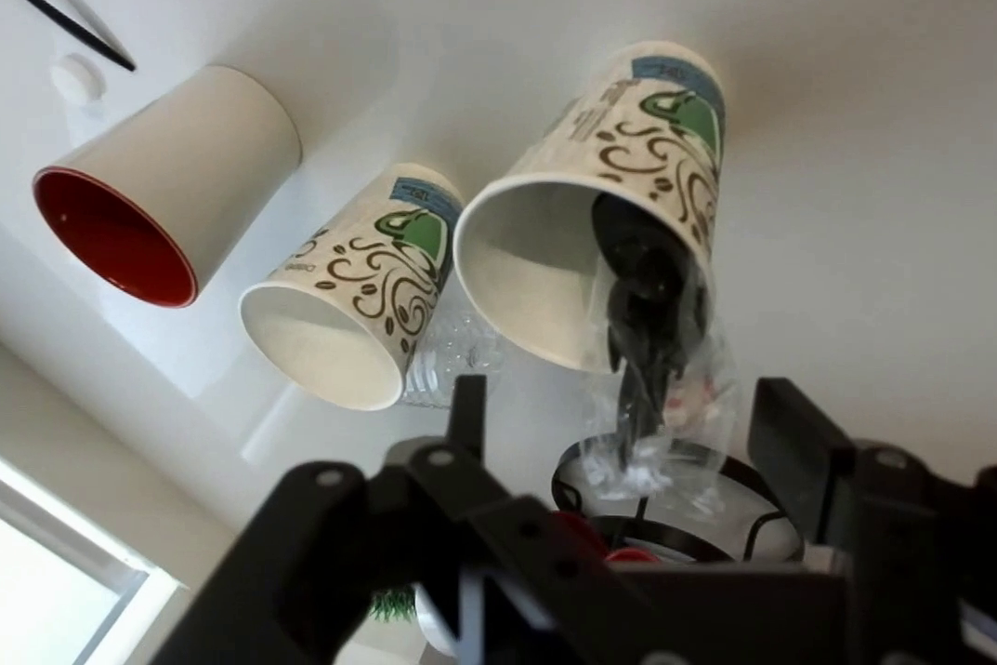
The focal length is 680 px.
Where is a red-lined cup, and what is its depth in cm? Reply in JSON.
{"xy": [173, 182], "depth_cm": 31.3}
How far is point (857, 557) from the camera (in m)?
0.089
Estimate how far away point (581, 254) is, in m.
0.278
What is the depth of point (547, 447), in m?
0.524
